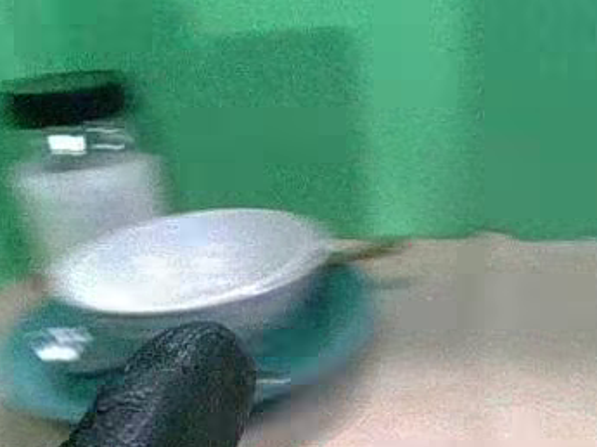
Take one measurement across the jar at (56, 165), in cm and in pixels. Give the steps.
Real size ≈ 9.3 cm
Endpoints: (10, 181), (133, 140)
Apparent size = √((133 − 10)² + (181 − 140)²) = 130 px
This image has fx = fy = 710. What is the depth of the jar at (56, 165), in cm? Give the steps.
Distance from the camera = focal length × real size ÷ apparent size = 710 × 9.3 ÷ 130 = 50.8 cm
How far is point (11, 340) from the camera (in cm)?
41.7
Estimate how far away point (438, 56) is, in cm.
52.7
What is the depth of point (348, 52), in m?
0.54
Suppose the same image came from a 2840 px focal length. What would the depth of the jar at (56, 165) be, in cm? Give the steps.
Distance from the camera = focal length × real size ÷ apparent size = 2840 × 9.3 ÷ 130 = 203.2 cm
